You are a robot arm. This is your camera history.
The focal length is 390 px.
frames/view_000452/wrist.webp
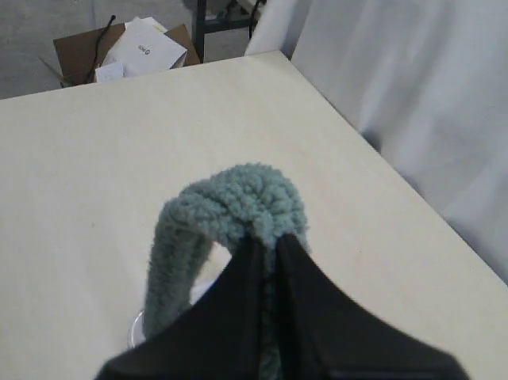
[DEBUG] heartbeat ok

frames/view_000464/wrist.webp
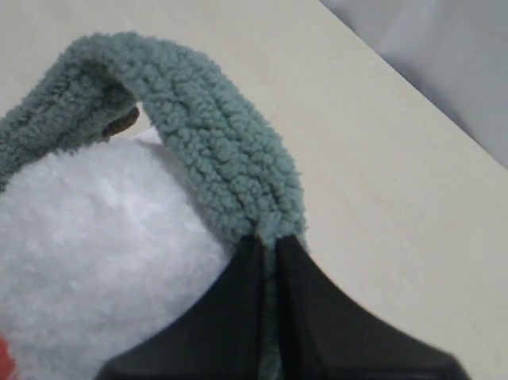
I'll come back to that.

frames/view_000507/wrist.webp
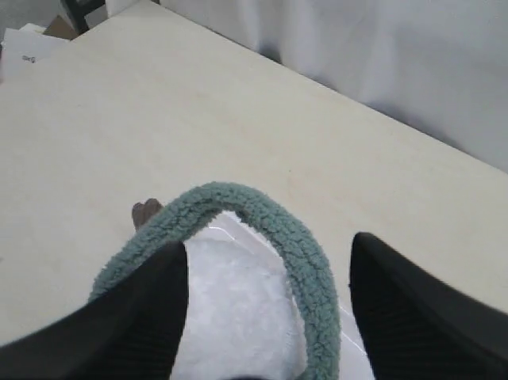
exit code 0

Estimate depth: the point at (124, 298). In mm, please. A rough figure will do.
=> 82 mm
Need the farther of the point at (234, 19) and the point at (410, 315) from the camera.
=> The point at (234, 19)
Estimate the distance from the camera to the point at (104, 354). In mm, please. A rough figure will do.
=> 61 mm
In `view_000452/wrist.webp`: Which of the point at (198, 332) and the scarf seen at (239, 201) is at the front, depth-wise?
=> The point at (198, 332)
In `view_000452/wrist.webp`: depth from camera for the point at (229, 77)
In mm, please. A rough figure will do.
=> 675 mm
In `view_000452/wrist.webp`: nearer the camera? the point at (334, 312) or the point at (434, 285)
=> The point at (334, 312)
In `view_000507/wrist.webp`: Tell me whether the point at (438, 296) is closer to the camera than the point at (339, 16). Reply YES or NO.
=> YES
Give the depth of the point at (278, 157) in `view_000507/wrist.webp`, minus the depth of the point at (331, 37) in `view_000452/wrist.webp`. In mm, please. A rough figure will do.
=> -145 mm
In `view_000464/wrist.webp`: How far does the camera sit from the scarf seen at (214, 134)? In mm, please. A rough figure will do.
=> 121 mm
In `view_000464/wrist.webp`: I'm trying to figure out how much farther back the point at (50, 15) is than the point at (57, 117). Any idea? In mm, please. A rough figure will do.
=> 238 mm
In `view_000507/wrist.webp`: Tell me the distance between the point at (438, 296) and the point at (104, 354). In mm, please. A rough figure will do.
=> 63 mm
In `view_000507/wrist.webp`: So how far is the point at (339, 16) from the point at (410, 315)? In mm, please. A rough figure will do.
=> 443 mm
